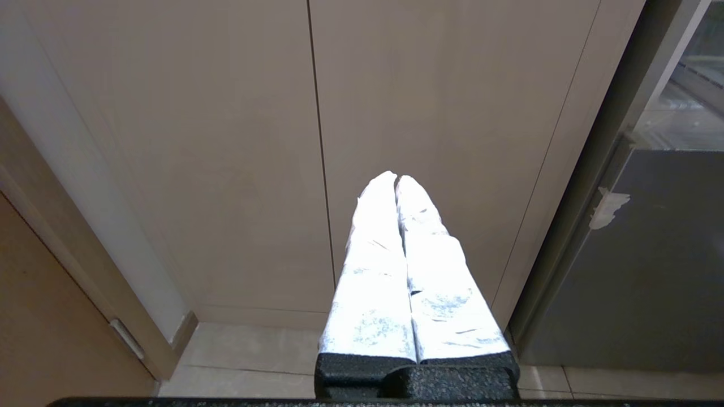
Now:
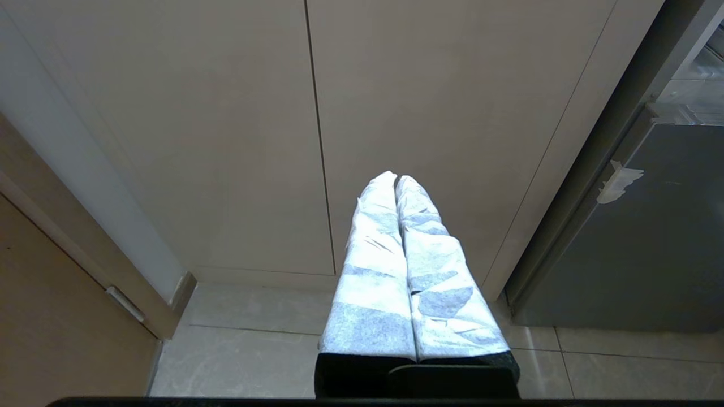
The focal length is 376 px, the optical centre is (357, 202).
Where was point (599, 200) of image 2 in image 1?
[592, 226]
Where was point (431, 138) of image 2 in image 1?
[428, 169]
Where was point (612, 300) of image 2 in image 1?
[618, 334]
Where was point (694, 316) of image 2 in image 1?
[705, 353]
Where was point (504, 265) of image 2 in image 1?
[506, 300]
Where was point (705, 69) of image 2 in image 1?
[673, 101]
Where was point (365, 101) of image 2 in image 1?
[365, 135]
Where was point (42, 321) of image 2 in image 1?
[45, 349]
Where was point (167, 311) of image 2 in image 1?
[167, 350]
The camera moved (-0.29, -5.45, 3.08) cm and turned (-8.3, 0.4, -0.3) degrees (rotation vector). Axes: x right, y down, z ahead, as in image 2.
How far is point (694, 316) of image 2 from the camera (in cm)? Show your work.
Match in image 1: (705, 353)
Lens distortion: too large to triangulate
Estimated depth ≈ 102.0 cm
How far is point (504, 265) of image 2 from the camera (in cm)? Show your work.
Match in image 1: (506, 300)
Lens distortion: small
Without the rotation = (506, 300) rotated by (8.3, -0.4, 0.3) degrees = (499, 244)
Disparity in y = 244 − 265 = -21 px
Pixels from centre = 244 − 202 = 42 px
Depth = (focal length × move down − pixels from centre × move ahead) / disparity = (376 × (-5.45) − 42 × 3.08) / (-21) = (-2049.2 − 129.36) / (-21) = -2178.56 / (-21) = 103.7 cm
